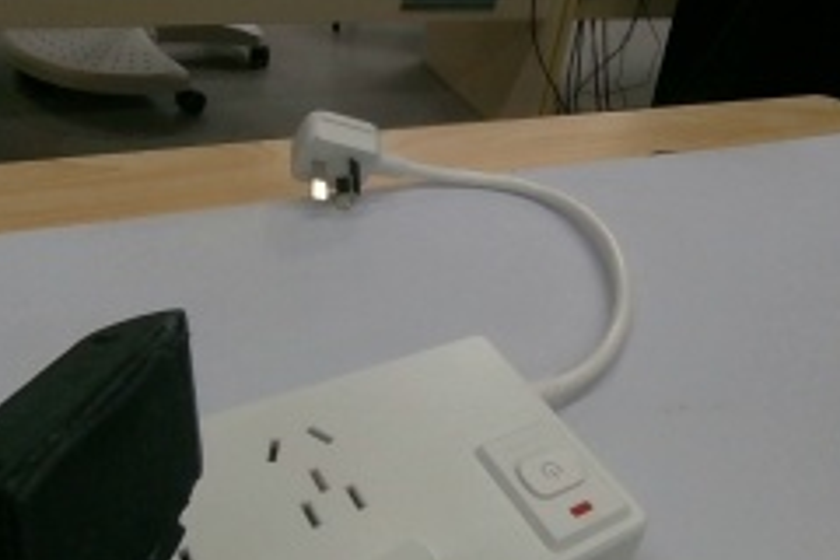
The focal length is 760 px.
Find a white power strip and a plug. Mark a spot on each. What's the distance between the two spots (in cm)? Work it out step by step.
White power strip: pixel (411, 519), depth ~ 19.6 cm
Plug: pixel (334, 145), depth ~ 34.0 cm
Gap in the image plane ~ 13.2 cm
Depth gap = 34.0 - 19.6 = 14.4 cm
Straight-line distance = sqrt(gap in the image plane**2 + depth gap**2) = sqrt(13.2**2 + 14.4**2) = 19.5 cm
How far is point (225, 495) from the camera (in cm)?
19.4
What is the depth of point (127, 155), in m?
0.404
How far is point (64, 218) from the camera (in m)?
0.349
